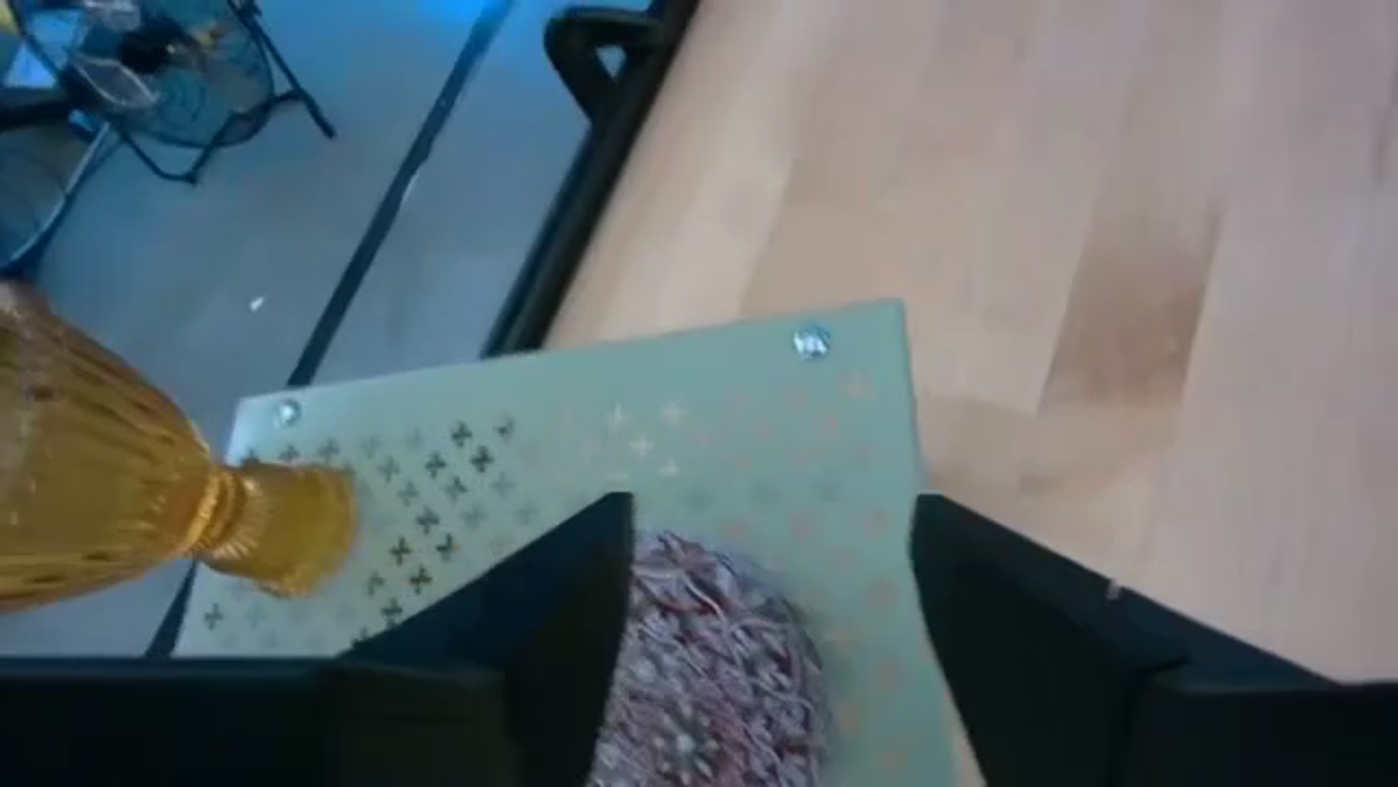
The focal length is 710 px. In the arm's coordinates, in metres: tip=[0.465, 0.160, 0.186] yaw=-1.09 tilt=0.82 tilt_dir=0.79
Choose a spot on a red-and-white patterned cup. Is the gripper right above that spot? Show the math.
Red-and-white patterned cup: pixel (711, 643)
Going straight down, the gripper lands at: (826, 581)
Offset right in the image ≈ -0.025 m
Offset up in the image ≈ -0.013 m
Image right, in the arm's axes = (cos(yaw), sin(yaw)) = (cos(-1.09), sin(-1.09)) = (0.462, -0.887)
Image up, in the arm's axes = (-sin(yaw), cos(yaw)) = (0.887, 0.462)
Move = offset right · image right + offset up · image up = -0.025 · (0.462, -0.887) + (-0.013) · (0.887, 0.462) = (-0.023, 0.016) m
New position = tip + move = (0.465, 0.160) + (-0.023, 0.016) = (0.442, 0.176) m
Length of the move = √((-0.023)² + 0.016²) = 0.028 m
Lined up (within 0.02 m)? 0.028 ≥ 0.02, so no
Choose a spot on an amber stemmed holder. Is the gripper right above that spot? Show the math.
Amber stemmed holder: pixel (110, 482)
Going straight down, the gripper lands at: (826, 581)
Offset right in the image ≈ -0.133 m
Offset up in the image ≈ 0.015 m
Image right, in the arm's axes = (cos(yaw), sin(yaw)) = (cos(-1.09), sin(-1.09)) = (0.462, -0.887)
Image up, in the arm's axes = (-sin(yaw), cos(yaw)) = (0.887, 0.462)
Move = offset right · image right + offset up · image up = -0.133 · (0.462, -0.887) + 0.015 · (0.887, 0.462) = (-0.048, 0.125) m
New position = tip + move = (0.465, 0.160) + (-0.048, 0.125) = (0.417, 0.285) m
Length of the move = √((-0.048)² + 0.125²) = 0.134 m
Lined up (within 0.02 m)? 0.134 ≥ 0.02, so no
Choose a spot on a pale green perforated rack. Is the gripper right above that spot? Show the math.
Pale green perforated rack: pixel (654, 447)
Going straight down, the gripper lands at: (826, 581)
Offset right in the image ≈ -0.041 m
Offset up in the image ≈ 0.035 m
Image right, in the arm's axes = (cos(yaw), sin(yaw)) = (cos(-1.09), sin(-1.09)) = (0.462, -0.887)
Image up, in the arm's axes = (-sin(yaw), cos(yaw)) = (0.887, 0.462)
Move = offset right · image right + offset up · image up = -0.041 · (0.462, -0.887) + 0.035 · (0.887, 0.462) = (0.012, 0.053) m
New position = tip + move = (0.465, 0.160) + (0.012, 0.053) = (0.477, 0.213) m
Length of the move = √(0.012² + 0.053²) = 0.054 m
Lined up (within 0.02 m)? 0.054 ≥ 0.02, so no
